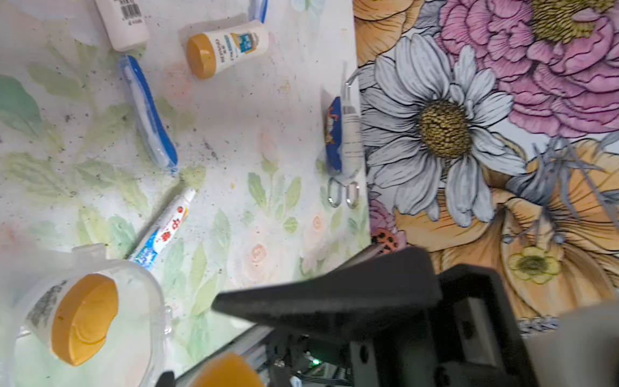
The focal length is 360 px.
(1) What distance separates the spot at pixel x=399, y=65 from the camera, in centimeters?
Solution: The depth is 76.1 centimeters.
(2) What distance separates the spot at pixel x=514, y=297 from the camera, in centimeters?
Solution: The depth is 72.6 centimeters.
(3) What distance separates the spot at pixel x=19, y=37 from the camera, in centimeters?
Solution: The depth is 22.4 centimeters.
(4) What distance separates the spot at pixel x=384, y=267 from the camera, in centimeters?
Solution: The depth is 14.6 centimeters.
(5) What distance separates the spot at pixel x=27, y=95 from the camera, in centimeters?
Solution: The depth is 22.9 centimeters.
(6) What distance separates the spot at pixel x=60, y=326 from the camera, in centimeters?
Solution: The depth is 15.4 centimeters.
